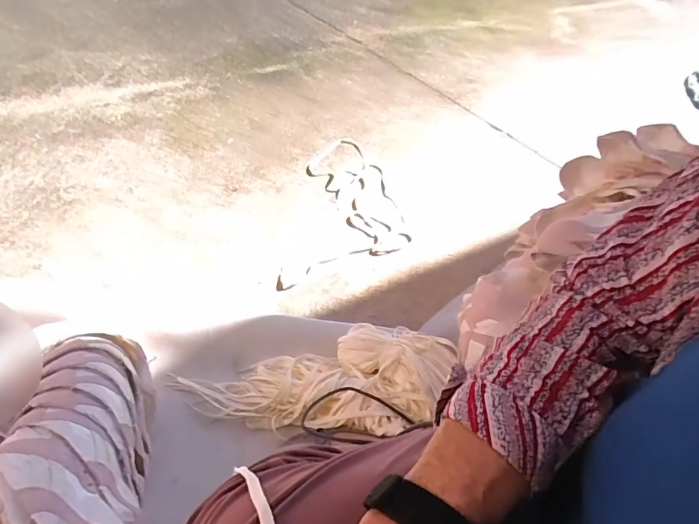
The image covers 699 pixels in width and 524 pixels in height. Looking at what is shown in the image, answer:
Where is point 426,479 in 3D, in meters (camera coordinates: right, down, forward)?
(0.040, 0.112, 0.229)

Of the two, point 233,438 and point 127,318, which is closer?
point 233,438

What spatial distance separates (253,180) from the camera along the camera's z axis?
1.261 m

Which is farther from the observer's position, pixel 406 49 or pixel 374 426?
pixel 406 49

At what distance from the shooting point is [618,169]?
2.212ft

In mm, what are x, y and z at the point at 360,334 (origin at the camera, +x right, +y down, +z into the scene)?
(18, 122, 749)

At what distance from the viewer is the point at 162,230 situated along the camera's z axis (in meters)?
1.084

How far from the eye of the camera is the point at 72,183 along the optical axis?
122.7cm

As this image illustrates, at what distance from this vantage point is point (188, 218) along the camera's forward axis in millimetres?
1121

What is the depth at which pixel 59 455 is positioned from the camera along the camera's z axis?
52.2 centimetres

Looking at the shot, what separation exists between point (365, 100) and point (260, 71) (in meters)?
0.601

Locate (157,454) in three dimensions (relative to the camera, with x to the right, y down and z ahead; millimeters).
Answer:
(-292, 292, 675)

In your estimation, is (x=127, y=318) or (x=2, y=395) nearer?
(x=2, y=395)

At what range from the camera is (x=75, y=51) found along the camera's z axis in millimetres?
2041

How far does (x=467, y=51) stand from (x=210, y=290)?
1.936m

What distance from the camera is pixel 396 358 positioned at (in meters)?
0.707

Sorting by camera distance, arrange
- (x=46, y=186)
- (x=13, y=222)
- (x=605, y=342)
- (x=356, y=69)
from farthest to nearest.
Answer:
1. (x=356, y=69)
2. (x=46, y=186)
3. (x=13, y=222)
4. (x=605, y=342)

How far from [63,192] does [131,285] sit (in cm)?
43.3

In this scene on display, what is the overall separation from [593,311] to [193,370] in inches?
27.15

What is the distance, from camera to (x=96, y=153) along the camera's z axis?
1347 millimetres

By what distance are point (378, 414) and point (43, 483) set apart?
42.1 cm

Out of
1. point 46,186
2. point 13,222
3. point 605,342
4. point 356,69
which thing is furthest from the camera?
point 356,69

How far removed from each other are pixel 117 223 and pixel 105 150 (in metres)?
0.394
